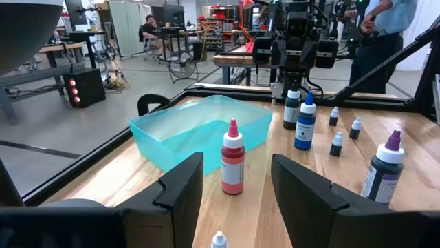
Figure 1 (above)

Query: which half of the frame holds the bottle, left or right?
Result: Right.
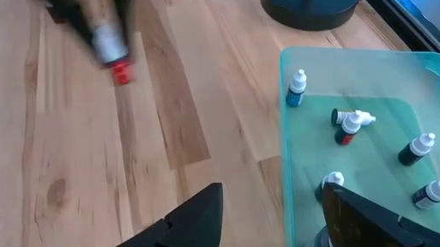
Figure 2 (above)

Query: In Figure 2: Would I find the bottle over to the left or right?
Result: Right.
